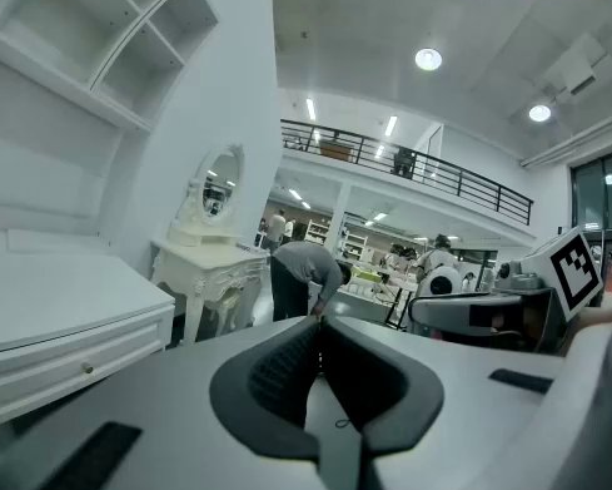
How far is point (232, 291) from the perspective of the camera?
1.56 meters

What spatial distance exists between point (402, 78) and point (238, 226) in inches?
189.87

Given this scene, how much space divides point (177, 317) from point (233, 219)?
103.5 cm

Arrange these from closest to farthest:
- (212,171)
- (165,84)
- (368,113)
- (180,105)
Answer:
1. (165,84)
2. (180,105)
3. (212,171)
4. (368,113)

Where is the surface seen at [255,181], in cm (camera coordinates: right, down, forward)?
(-57.9, -72.0, 206.4)

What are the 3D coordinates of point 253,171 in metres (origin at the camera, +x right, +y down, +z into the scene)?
(-0.577, -0.788, 1.928)

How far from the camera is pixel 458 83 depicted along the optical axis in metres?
2.66

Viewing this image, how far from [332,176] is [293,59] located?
10.852 feet

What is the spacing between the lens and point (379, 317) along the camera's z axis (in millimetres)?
3390

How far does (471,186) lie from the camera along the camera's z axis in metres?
3.78

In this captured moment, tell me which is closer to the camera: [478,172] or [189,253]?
[189,253]

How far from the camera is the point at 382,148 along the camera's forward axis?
13.652ft

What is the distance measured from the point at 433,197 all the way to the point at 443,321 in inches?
185.47

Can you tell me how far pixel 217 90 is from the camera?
0.99 metres

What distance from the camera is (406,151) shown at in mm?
4033

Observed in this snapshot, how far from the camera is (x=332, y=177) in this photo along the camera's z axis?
4093mm

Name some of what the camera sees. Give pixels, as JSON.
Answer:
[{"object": "drawer", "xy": [59, 365]}]

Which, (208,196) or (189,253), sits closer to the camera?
(189,253)
